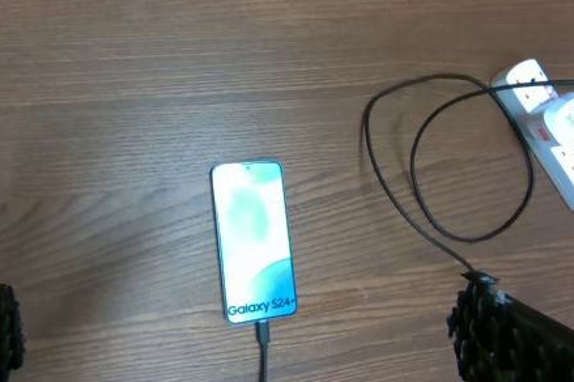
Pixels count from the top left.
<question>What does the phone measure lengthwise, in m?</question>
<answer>0.158 m end to end.</answer>
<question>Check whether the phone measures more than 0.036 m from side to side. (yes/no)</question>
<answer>Yes</answer>
